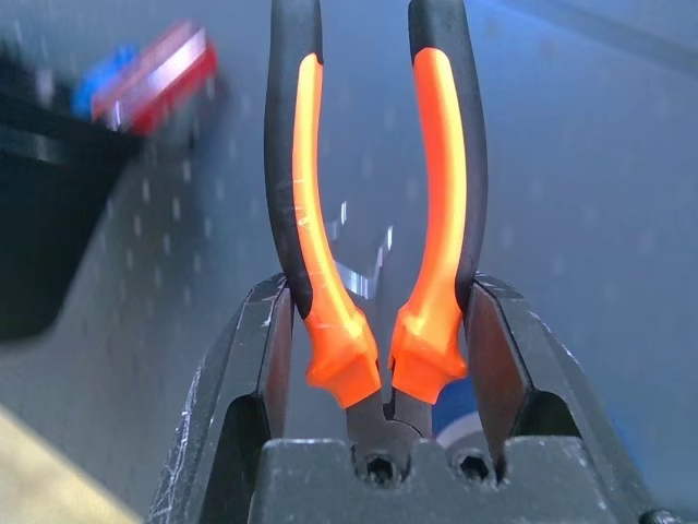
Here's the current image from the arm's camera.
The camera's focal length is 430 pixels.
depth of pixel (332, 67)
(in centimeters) It's about 20.8 centimeters away.
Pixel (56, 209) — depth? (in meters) Somewhere near 0.178 meters.
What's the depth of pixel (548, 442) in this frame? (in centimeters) The camera is 6.9 centimeters from pixel (548, 442).
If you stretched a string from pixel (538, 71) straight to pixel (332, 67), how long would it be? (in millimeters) I get 92 millimeters.
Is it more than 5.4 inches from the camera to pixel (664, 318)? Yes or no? yes
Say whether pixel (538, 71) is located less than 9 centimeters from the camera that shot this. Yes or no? no
